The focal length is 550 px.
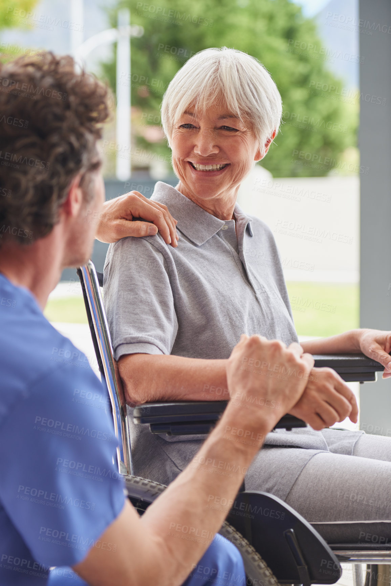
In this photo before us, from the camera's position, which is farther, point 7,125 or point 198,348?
point 198,348

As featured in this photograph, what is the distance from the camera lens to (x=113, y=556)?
0.64m

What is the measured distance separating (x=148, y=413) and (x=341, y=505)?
44cm

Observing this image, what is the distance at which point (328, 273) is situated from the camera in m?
14.0

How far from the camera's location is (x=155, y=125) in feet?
66.5

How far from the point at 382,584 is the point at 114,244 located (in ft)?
3.15

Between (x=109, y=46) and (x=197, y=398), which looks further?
(x=109, y=46)

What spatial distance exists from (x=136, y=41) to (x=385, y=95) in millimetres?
19840

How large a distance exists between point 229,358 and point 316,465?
0.35 metres

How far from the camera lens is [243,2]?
19.7 metres

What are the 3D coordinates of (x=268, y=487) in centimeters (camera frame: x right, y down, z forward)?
(15, 41, 115)

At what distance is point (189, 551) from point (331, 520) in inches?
18.6

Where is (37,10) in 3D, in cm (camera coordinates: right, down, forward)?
(-391, -700, 1365)

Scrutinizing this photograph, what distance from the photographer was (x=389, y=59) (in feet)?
7.76

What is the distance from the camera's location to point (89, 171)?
798 millimetres

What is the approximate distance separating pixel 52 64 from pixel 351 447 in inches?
45.0

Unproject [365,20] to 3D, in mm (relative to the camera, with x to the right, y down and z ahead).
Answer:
(736, -1181, 2391)

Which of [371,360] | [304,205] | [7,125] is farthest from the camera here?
[304,205]

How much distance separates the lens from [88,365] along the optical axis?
0.71 meters

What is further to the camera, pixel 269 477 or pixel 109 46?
pixel 109 46

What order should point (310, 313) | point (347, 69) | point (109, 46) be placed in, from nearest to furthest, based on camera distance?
point (310, 313), point (109, 46), point (347, 69)

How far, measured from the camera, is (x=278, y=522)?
1010mm

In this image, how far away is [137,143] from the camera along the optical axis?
843 inches
